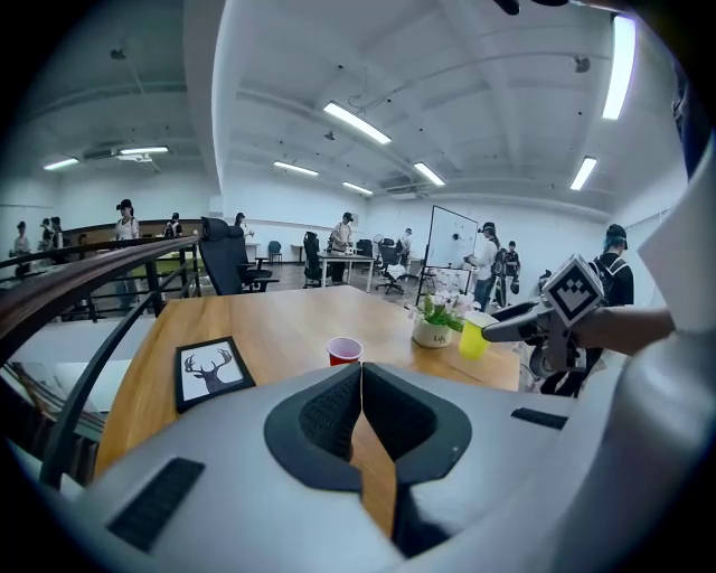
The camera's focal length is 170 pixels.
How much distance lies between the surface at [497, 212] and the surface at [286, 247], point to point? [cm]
About 671.8 cm

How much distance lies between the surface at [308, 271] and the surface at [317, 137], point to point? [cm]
About 334.2 cm

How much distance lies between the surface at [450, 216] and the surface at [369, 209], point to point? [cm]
About 466.4 cm

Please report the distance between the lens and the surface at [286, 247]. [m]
About 5.527 m

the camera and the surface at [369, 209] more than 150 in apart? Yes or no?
Yes

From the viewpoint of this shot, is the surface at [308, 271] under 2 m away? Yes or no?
No

